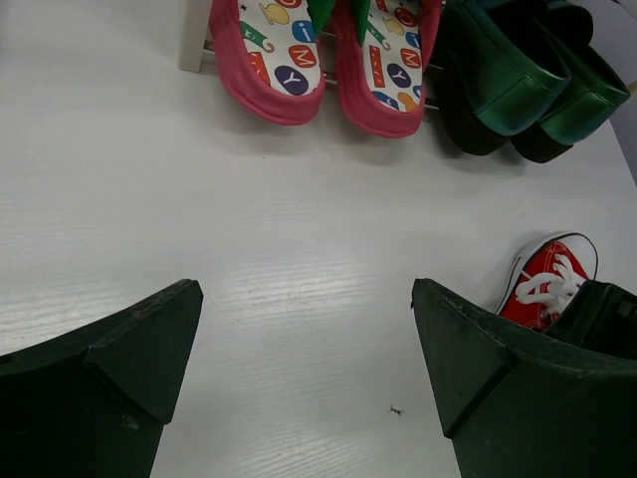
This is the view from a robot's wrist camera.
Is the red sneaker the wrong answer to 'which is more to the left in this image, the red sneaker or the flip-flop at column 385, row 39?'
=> yes
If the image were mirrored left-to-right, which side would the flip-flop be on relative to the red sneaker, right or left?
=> right
